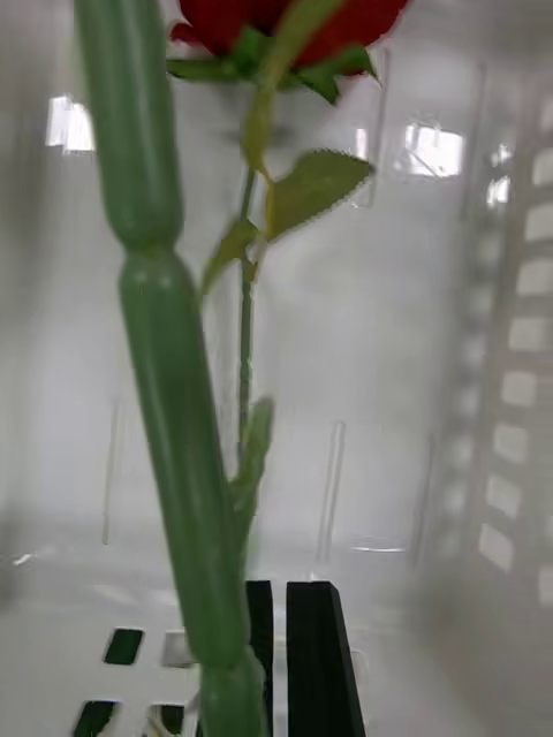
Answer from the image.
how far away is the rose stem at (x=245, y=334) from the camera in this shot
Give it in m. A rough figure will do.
0.22m
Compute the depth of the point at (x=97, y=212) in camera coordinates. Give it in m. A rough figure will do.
0.21m
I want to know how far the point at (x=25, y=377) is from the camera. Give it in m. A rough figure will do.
0.21m
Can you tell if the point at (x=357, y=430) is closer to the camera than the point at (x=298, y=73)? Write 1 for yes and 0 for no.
0
